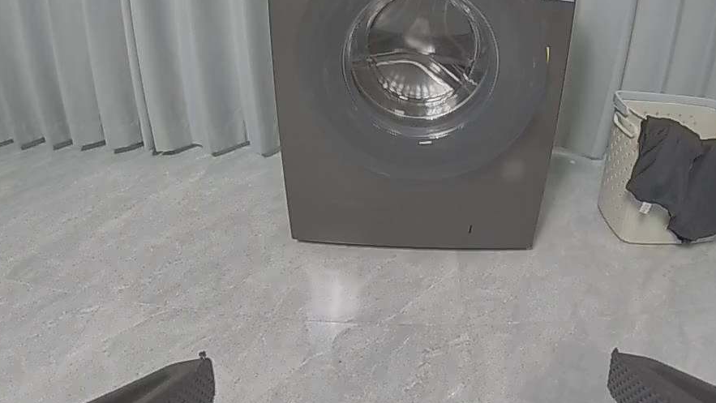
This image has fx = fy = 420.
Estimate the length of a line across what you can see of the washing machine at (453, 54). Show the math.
True size: about 58.6 cm
Endpoints: (273, 51), (567, 56)
Apparent size = sqrt((567 - 273)^2 + (56 - 51)^2) = 294 px
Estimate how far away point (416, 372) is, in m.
0.710
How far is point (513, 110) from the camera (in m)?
0.806
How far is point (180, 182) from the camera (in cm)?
128.4
